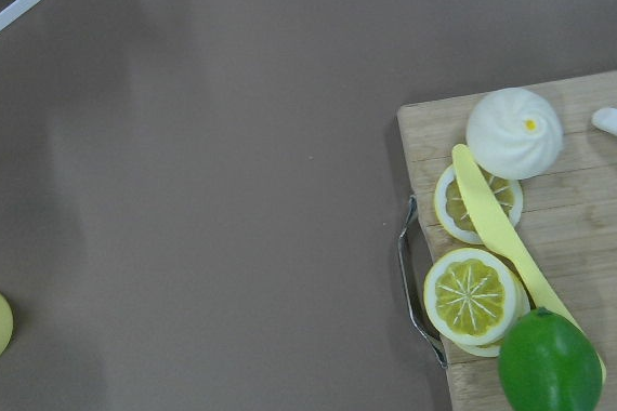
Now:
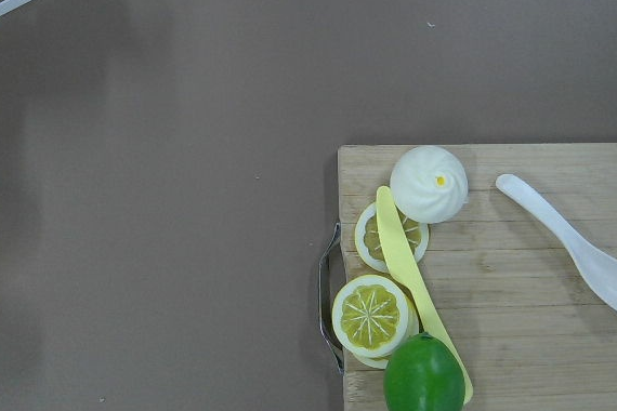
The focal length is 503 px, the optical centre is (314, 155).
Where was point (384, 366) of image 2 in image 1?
[496, 353]
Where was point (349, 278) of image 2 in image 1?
[436, 257]
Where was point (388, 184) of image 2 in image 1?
[464, 141]
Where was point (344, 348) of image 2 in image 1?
[444, 338]
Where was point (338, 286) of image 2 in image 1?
[424, 267]
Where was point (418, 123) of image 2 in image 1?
[486, 68]
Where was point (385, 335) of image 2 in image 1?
[492, 317]
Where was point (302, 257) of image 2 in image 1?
[376, 241]
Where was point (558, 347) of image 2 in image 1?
out of view
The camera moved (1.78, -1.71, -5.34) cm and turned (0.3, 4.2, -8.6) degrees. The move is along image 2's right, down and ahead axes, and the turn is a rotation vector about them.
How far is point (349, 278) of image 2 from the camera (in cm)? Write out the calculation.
Same point in image 1: (436, 257)
Lens distortion: small
With the camera's turn undone = (436, 257) rotated by (-0.3, -4.2, 8.6) degrees = (381, 272)
Shift in x = 381 - 349 = 32 px
Pixels from centre = 381 - 314 = 67 px
Depth = (focal length · move right - pixels from centre · move ahead) / shift = (503 · 1.78 - 67 · (-5.34)) / 32 = (895.34 - (-357.78)) / 32 = 1253.12 / 32 = 39.2 cm
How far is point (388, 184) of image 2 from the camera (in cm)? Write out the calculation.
Same point in image 1: (464, 141)
Lens distortion: small
With the camera's turn undone = (464, 141) rotated by (-0.3, -4.2, 8.6) degrees = (425, 163)
Shift in x = 425 - 388 = 37 px
Pixels from centre = 425 - 314 = 111 px
Depth = (focal length · move right - pixels from centre · move ahead) / shift = (503 · 1.78 - 111 · (-5.34)) / 37 = (895.34 - (-592.74)) / 37 = 1488.08 / 37 = 40.2 cm
